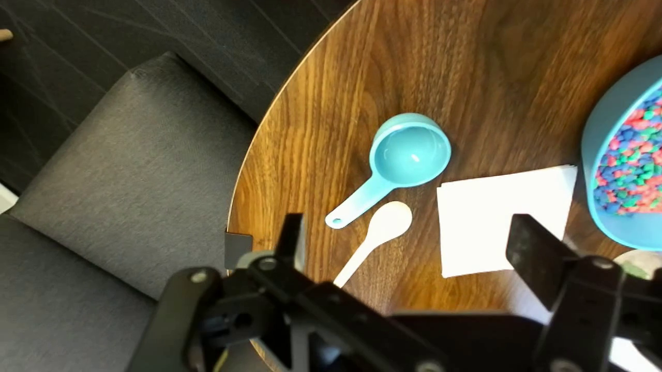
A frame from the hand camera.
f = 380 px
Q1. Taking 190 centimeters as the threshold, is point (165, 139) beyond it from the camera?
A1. no

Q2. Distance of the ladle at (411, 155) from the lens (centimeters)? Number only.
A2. 31.1

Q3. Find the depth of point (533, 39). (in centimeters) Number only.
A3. 28.4

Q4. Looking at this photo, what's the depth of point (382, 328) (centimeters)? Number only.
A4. 8.1

